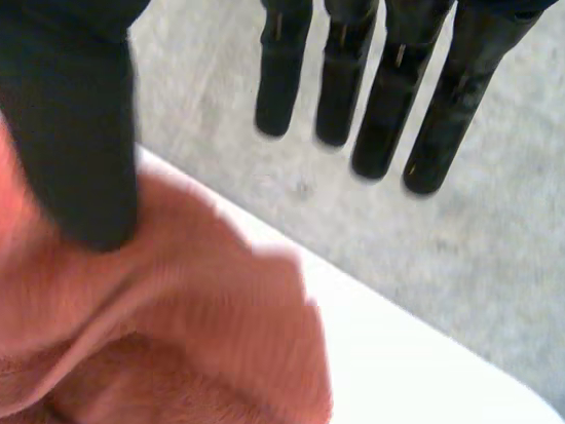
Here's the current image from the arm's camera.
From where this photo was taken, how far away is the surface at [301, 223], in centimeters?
Approximately 59.2 cm.

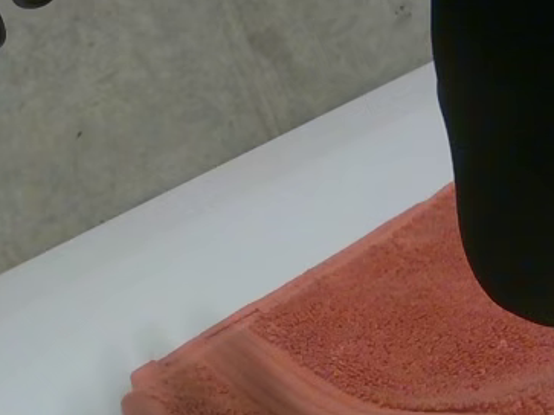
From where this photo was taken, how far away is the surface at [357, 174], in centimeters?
Approximately 49.0 cm.

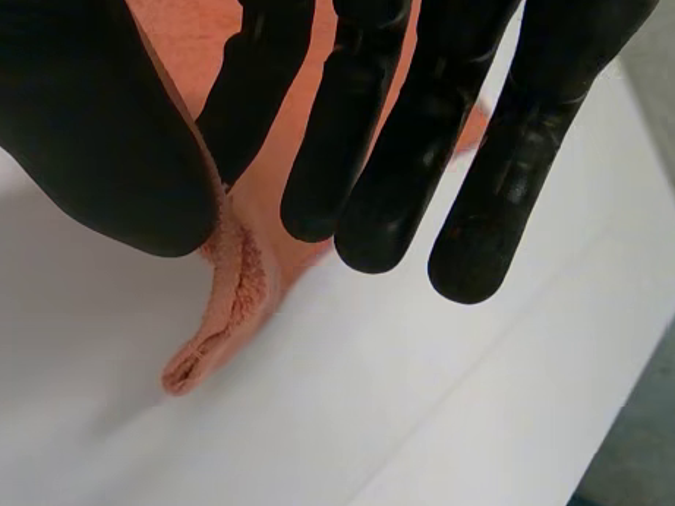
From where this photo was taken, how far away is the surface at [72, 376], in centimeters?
Approximately 21.0 cm.

